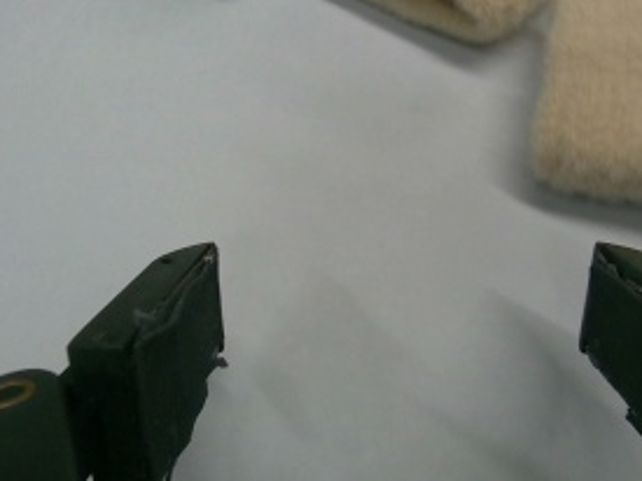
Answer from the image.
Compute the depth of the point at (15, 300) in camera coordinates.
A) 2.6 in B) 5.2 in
B
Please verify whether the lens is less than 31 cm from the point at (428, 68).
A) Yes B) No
A
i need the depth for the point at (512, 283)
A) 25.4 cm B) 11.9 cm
B
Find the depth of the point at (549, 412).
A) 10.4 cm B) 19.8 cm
A
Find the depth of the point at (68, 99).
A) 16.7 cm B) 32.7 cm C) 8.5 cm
A
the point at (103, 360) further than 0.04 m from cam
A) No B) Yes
B
